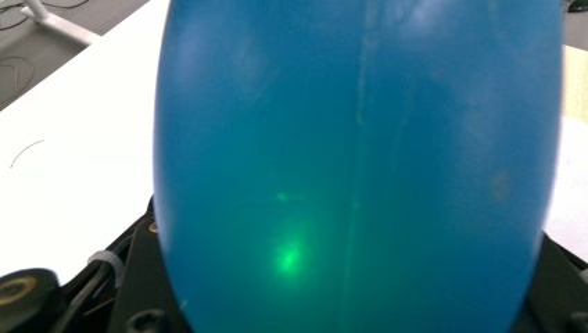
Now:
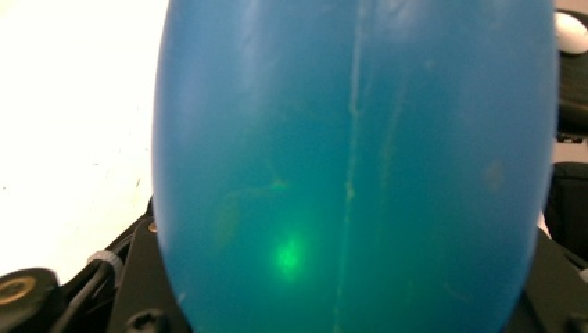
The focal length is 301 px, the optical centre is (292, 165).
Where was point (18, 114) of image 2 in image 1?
[117, 226]
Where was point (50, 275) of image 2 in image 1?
on the gripper
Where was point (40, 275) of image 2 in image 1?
on the gripper
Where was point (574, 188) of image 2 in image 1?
out of view
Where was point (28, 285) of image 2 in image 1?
on the gripper
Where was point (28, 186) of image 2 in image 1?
out of view
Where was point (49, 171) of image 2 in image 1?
out of view
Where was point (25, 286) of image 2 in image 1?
on the gripper
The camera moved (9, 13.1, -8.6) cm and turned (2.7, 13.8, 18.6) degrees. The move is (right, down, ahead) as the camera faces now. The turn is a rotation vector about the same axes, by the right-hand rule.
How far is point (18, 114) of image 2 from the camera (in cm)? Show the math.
In image 1: (117, 226)
Lens distortion: small
Without the rotation = (117, 226) rotated by (-2.7, -13.8, -18.6) degrees = (39, 331)
Parallax in y = 331 - 114 = 217 px
Pixels from centre = 331 - 165 = 166 px
Depth = (focal length * move down - pixels from centre * move ahead) / parallax = (301 * 13.1 - 166 * (-8.6)) / 217 = (3943.1 - (-1427.6)) / 217 = 5370.7 / 217 = 24.7 cm
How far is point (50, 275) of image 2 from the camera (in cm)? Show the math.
In image 1: it moves with the camera, so can't triangulate
Depth ≈ 6.3 cm
